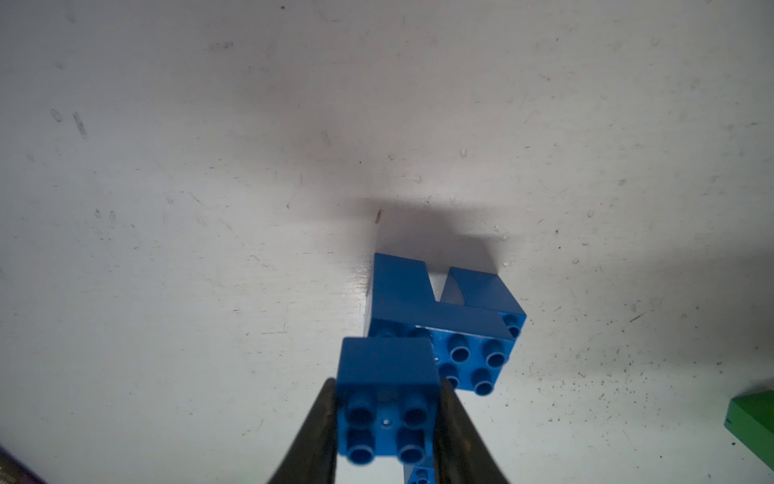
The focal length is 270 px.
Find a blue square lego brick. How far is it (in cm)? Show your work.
Position in the image: (388, 382)
Edges: (337, 401), (437, 401)
Size in pixels = 437 - 337 = 100 px
Actual size ≈ 3.1 cm
Distance from the camera = focal length * actual size / size in pixels = 270 * 3.1 / 100 = 8.4 cm
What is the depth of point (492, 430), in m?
0.225
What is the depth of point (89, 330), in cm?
18.2
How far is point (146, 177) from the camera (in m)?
0.146
